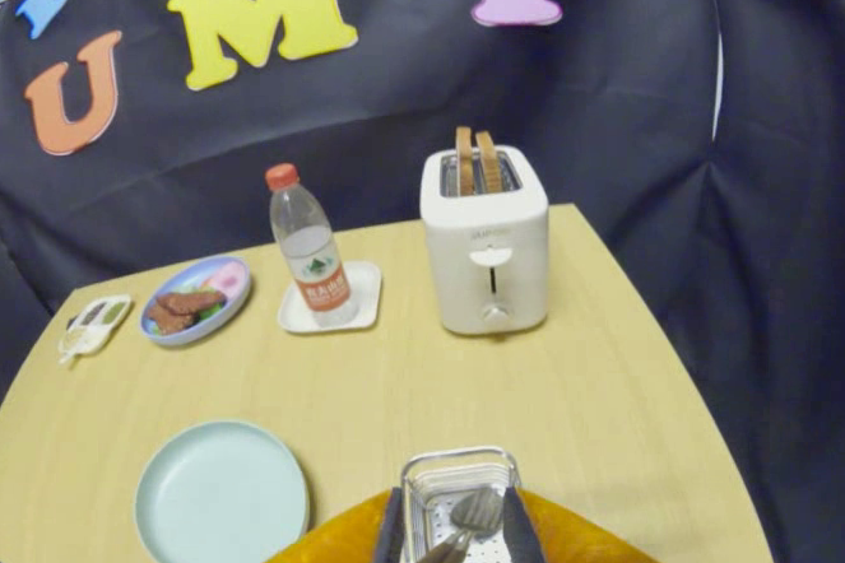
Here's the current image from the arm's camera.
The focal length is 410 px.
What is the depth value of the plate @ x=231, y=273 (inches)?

It's 23.7 inches away.

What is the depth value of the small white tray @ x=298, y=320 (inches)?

It's 20.2 inches away.

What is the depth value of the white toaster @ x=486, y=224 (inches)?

It's 13.6 inches away.

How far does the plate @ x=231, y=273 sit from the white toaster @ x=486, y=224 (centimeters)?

Close to 47.2 centimeters.

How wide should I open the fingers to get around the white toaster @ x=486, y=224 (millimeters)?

roughly 110 millimeters

